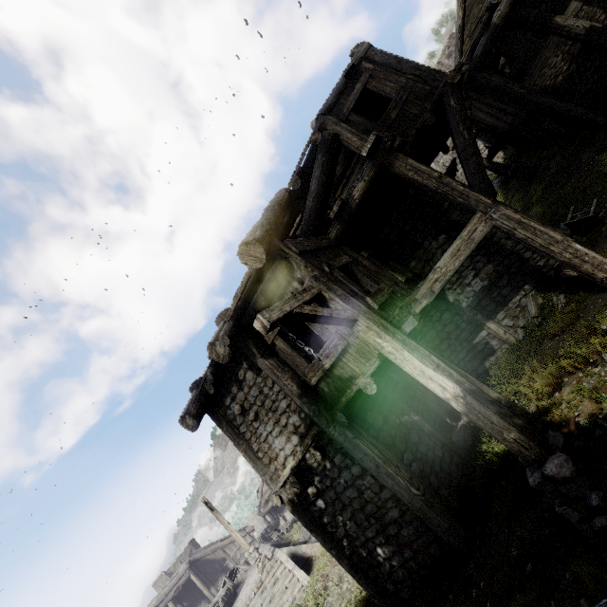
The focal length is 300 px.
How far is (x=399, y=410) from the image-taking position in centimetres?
732

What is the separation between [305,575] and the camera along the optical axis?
13992mm

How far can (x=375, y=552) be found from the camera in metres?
6.31

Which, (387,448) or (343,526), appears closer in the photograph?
(387,448)

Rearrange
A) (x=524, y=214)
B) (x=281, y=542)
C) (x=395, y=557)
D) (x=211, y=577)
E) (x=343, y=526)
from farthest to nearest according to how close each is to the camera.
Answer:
(x=211, y=577), (x=281, y=542), (x=524, y=214), (x=343, y=526), (x=395, y=557)

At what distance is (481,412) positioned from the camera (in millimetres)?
3693

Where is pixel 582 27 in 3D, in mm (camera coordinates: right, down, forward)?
(10576, -10433, 11492)

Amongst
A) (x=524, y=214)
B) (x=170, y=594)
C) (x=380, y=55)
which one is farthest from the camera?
(x=170, y=594)

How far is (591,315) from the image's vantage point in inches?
229

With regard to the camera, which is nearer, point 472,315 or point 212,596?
point 472,315

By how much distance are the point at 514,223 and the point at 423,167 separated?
2.21m

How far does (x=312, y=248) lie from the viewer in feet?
22.1

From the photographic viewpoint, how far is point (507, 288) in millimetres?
8273

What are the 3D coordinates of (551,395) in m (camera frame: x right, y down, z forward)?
(4.57, 1.69, 5.59)

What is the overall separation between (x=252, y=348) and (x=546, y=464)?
203 inches

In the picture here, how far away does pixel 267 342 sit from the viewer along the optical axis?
6.73 metres

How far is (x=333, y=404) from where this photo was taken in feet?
20.6

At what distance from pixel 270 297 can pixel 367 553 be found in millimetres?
5800

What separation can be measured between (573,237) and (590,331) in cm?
337

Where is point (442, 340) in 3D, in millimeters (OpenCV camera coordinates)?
(4324, 1136, 9445)

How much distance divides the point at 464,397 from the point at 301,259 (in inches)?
144

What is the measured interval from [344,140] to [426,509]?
26.0ft

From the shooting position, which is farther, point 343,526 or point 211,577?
point 211,577
